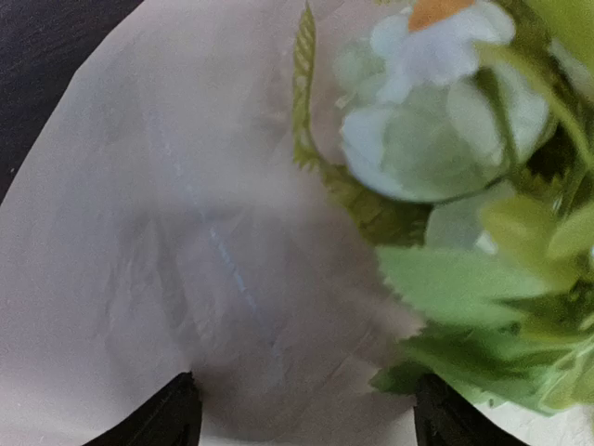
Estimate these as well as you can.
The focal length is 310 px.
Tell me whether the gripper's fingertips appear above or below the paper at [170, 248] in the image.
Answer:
In the image, the gripper's fingertips are below the paper at [170, 248].
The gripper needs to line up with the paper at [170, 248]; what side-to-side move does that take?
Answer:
Just about 4.3 cm to the left.
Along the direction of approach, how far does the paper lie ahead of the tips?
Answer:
1.8 cm from the fingertips.
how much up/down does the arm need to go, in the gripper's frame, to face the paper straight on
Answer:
That's 4.4 cm up, gripper frame.
